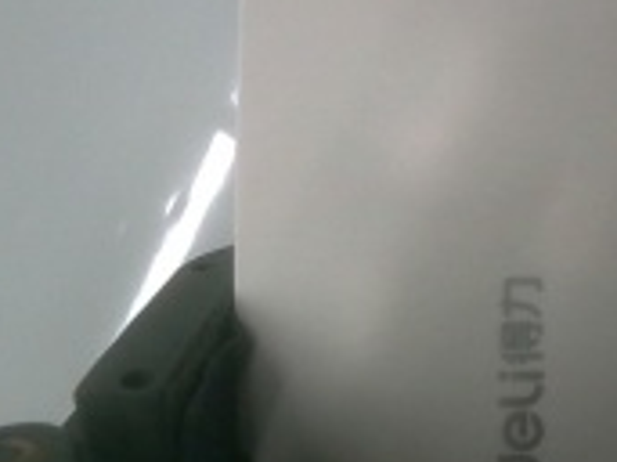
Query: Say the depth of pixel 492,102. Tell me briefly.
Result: Estimated at 0.080 meters.
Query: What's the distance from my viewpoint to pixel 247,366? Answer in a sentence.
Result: It's roughly 0.085 meters from the lens.
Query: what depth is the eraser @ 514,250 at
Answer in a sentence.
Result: It's 0.078 meters away.
